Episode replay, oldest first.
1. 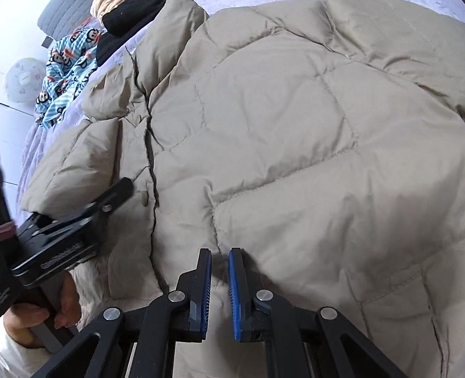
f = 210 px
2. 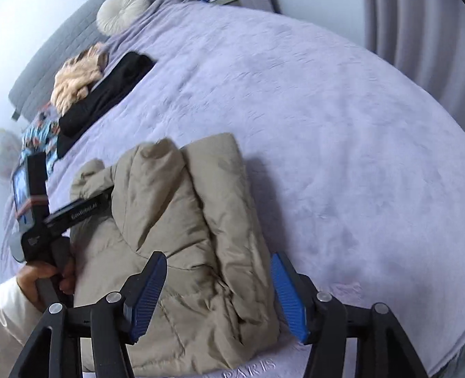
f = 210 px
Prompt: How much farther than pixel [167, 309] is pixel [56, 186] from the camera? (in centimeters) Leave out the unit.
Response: 33.7

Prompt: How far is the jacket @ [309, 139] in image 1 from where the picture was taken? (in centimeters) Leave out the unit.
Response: 11.6

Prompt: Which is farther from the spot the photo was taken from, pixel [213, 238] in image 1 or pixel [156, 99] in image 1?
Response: pixel [156, 99] in image 1

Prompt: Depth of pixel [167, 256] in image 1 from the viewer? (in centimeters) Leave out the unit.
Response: 15.0

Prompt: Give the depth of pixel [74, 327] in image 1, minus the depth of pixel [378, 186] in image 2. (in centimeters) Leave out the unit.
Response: -8.0

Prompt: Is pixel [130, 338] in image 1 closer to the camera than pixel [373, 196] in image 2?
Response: yes

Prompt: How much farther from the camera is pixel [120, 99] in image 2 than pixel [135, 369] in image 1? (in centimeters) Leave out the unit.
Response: 48.5

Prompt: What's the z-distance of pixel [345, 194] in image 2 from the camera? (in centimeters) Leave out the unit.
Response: 22.6

